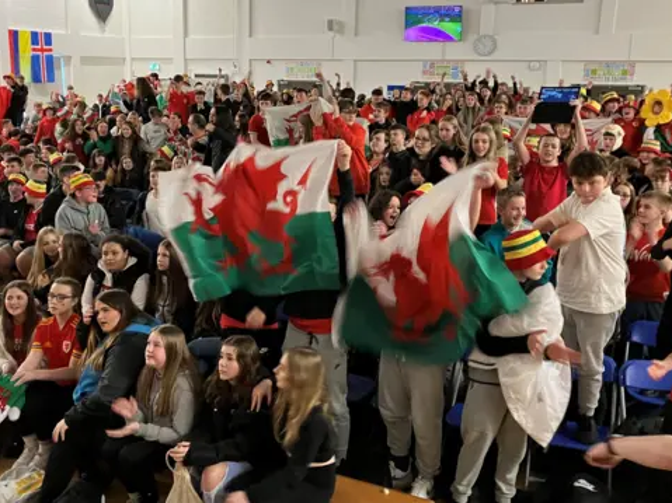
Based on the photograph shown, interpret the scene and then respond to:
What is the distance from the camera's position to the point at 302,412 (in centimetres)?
337

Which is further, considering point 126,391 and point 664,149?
point 664,149

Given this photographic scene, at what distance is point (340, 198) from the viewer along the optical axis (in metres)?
4.40

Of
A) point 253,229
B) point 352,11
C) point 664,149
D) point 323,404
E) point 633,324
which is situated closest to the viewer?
point 323,404

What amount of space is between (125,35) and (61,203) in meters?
16.1

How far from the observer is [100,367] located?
4.08 m

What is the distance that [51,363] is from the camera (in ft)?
14.7

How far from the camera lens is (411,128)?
33.4 ft

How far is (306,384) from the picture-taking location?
3386 mm

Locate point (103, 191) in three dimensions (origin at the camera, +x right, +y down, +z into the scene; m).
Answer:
(-2.65, -0.69, 7.59)

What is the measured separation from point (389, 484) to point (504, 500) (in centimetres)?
72

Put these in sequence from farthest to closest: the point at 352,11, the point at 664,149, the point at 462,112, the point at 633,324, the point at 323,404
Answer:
the point at 352,11 → the point at 462,112 → the point at 664,149 → the point at 633,324 → the point at 323,404

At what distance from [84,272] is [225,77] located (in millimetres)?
12513

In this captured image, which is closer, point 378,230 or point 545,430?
point 545,430

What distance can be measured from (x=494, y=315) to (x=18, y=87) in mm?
14031

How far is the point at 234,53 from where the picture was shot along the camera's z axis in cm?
1979

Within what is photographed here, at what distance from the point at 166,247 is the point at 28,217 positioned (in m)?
3.20

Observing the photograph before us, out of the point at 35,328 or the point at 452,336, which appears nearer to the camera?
the point at 452,336

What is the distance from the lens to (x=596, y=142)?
24.5ft

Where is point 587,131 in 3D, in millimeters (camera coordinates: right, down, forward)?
(2746, -1323, 7601)

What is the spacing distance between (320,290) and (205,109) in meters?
8.40

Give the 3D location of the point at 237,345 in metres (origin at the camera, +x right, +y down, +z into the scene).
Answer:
(-0.54, 0.52, 3.72)

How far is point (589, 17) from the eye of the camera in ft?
52.0
